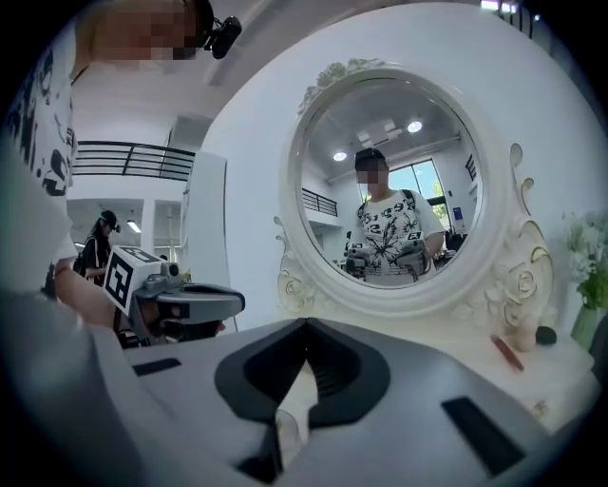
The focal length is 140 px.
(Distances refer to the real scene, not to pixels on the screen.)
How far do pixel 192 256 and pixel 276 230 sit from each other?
0.740 m

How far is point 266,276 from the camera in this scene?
19.32 inches

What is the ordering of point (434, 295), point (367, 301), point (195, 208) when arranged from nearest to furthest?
1. point (434, 295)
2. point (367, 301)
3. point (195, 208)

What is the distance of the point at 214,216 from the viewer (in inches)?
35.78

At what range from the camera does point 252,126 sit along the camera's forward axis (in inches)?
23.16

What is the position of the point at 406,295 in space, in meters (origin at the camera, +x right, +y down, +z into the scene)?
(0.166, 0.085, 0.202)

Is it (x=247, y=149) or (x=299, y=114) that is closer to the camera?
(x=299, y=114)

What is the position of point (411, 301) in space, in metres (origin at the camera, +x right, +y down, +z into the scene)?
(0.173, 0.093, 0.193)

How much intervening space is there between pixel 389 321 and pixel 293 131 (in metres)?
0.554

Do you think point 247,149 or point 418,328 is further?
point 247,149

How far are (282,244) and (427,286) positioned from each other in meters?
0.359

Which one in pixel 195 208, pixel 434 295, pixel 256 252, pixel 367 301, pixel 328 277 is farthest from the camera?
pixel 195 208

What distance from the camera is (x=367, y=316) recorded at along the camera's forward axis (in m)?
0.252

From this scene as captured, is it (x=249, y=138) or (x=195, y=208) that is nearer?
(x=249, y=138)

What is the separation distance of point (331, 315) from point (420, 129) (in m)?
0.459

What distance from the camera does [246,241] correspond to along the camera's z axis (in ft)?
1.929

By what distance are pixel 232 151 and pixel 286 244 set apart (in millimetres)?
762

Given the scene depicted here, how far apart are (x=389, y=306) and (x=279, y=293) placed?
0.307m

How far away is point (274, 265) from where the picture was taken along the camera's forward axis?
0.457 m

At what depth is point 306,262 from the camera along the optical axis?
13.82 inches

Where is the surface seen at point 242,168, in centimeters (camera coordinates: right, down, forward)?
(-30.5, -36.6, 62.0)

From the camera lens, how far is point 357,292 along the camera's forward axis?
26.1 centimetres

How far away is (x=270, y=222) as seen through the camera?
467mm
